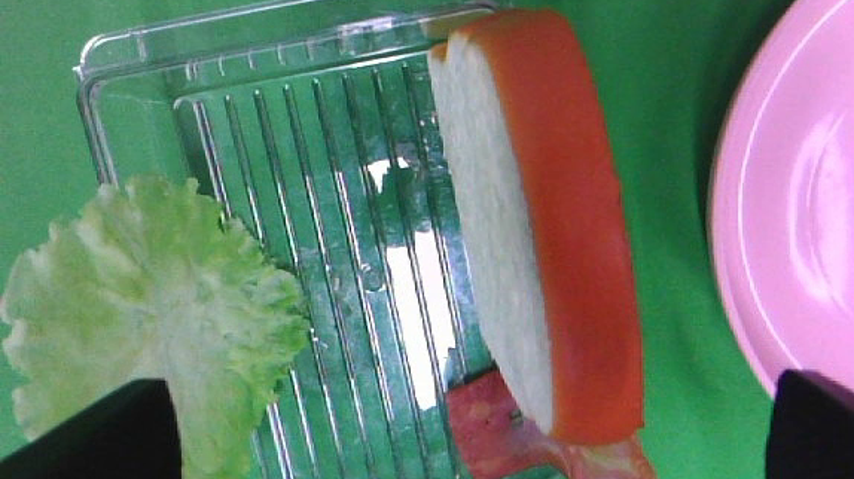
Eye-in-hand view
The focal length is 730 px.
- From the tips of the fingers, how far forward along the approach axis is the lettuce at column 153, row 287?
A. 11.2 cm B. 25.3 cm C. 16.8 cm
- A. 11.2 cm
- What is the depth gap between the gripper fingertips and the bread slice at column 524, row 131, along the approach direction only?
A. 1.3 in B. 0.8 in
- A. 1.3 in
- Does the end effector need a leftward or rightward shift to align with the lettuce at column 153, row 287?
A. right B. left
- B. left
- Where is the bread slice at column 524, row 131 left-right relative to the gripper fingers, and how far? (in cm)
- Right 1.0 cm.
